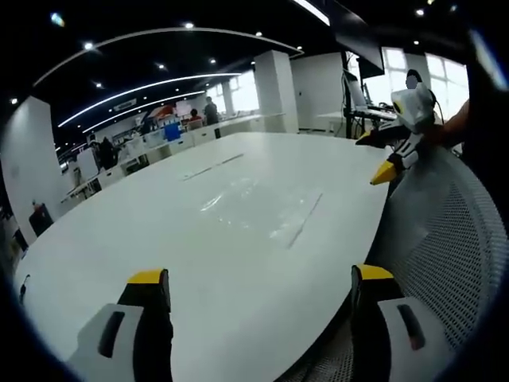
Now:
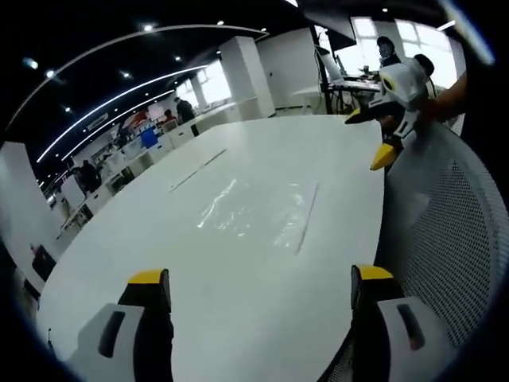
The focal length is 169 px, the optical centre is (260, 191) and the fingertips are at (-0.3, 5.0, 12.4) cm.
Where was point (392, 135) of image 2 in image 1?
[394, 154]
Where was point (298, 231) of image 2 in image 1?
[294, 229]
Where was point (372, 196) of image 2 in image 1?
[371, 208]
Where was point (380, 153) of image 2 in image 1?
[381, 169]
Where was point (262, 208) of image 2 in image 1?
[266, 207]
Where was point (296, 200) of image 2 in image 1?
[299, 204]
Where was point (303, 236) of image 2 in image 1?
[298, 234]
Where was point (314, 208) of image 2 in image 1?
[314, 212]
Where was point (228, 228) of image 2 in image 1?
[231, 221]
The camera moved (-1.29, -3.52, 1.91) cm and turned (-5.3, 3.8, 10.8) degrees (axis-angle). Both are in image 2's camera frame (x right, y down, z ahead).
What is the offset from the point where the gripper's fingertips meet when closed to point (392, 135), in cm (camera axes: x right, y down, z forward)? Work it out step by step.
Match in image 1: (394, 154)
Lens distortion: too large to triangulate
Depth ~ 19.3 cm
Right of the camera ~ 20.7 cm
Down from the camera ~ -8.8 cm
Offset = (right, down, depth) - fingertips = (20.7, -8.8, 19.3) - (-0.3, 5.0, 12.4) = (21.0, -13.8, 6.9) cm
If I closed now, would that point be between the fingertips? no
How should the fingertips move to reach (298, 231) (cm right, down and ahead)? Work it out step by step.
Match in image 1: (294, 229)
Lens distortion: small
With the camera's turn undone = (294, 229) rotated by (5.3, -3.8, -10.8) degrees = (287, 207)
Disparity in y = 207 - 231 = -24 px
Pixels from centre = 207 - 191 = 16 px
Depth = (focal length * move down - pixels from centre * move ahead) / disparity = (169 * (-3.52) - 16 * 1.91) / (-24) = (-594.88 - 30.56) / (-24) = -625.44 / (-24) = 26.1 cm
Right of the camera ~ 6.1 cm
Down from the camera ~ 6.3 cm
Offset = (right, down, depth) - fingertips = (6.1, 6.3, 26.1) - (-0.3, 5.0, 12.4) = (6.4, 1.3, 13.7) cm
If I closed now, would that point be between the fingertips? no
